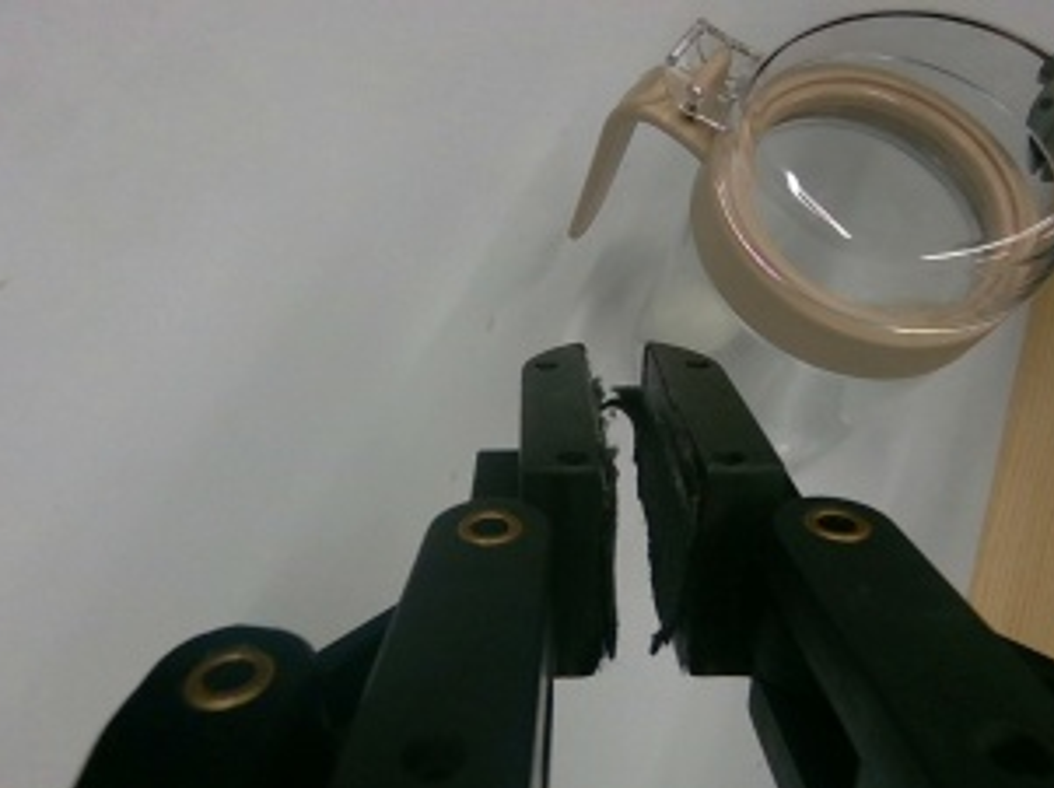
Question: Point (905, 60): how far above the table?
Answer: Around 9.8 cm.

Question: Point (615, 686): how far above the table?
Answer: Around 0.0 cm.

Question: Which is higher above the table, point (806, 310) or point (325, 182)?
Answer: Point (806, 310).

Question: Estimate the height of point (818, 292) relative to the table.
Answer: Around 9.3 cm.

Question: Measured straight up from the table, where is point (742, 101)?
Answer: Around 9.6 cm.

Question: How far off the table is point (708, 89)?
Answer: Around 9.6 cm.

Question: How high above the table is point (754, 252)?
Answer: Around 9.3 cm.

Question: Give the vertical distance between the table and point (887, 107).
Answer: Around 9.2 cm.

